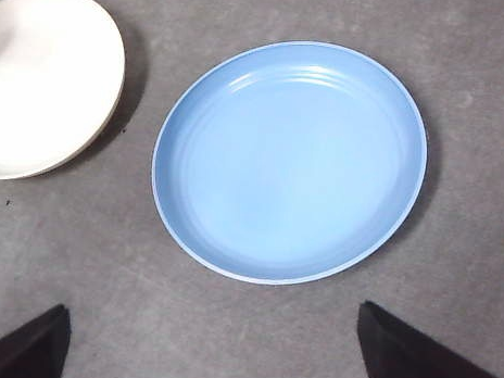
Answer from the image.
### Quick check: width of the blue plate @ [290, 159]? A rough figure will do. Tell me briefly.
Around 20 centimetres across.

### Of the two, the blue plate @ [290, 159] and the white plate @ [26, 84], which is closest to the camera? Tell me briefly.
It's the blue plate.

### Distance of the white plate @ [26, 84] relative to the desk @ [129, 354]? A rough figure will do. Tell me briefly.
Looks like 29 centimetres.

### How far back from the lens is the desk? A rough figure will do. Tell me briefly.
Depth: 35 centimetres.

